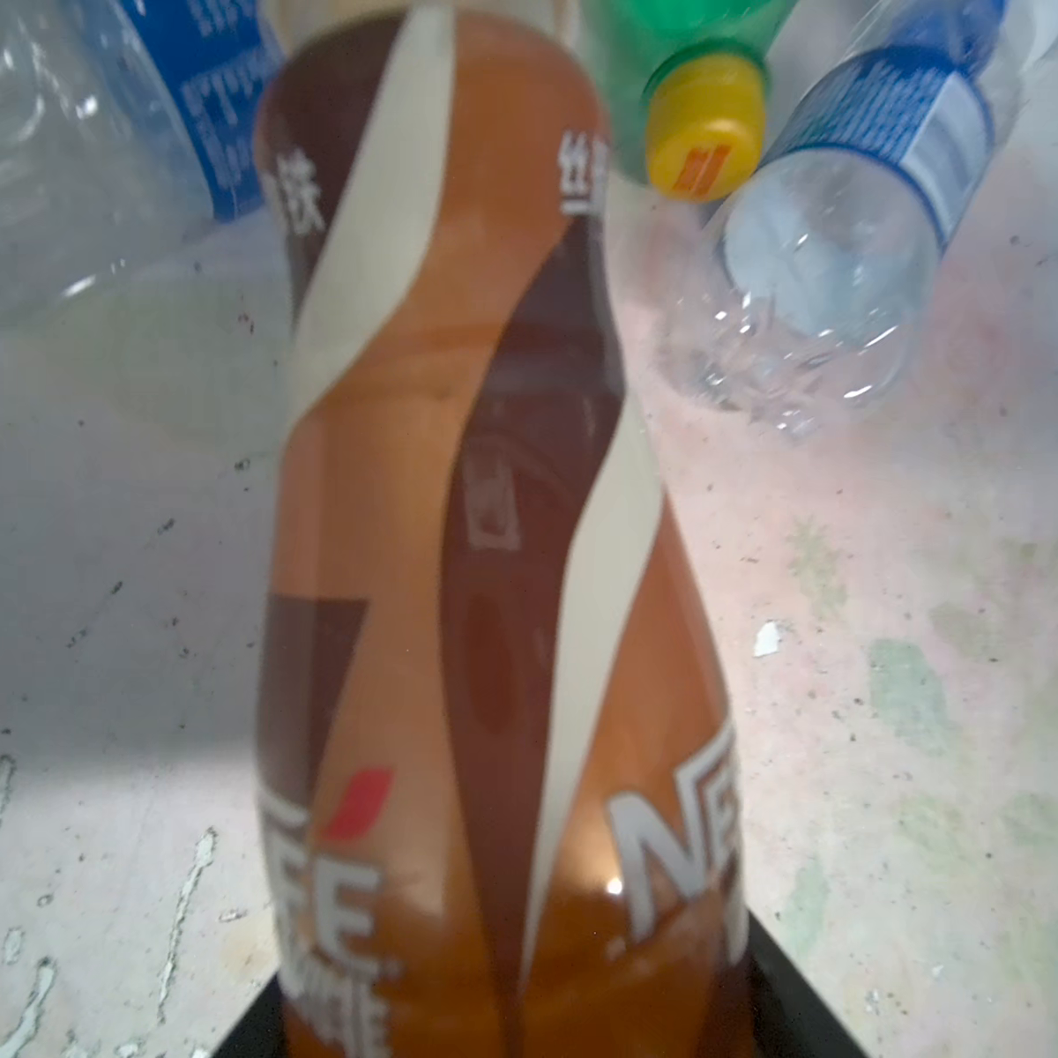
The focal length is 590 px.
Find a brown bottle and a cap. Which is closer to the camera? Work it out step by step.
Brown bottle: pixel (457, 170), depth ≈ 5.6 cm
Cap: pixel (709, 97), depth ≈ 14.9 cm
Depths: 5.6 < 14.9
Closer: brown bottle
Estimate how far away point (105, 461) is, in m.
0.142
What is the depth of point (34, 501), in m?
0.138
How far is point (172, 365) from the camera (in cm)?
14.7
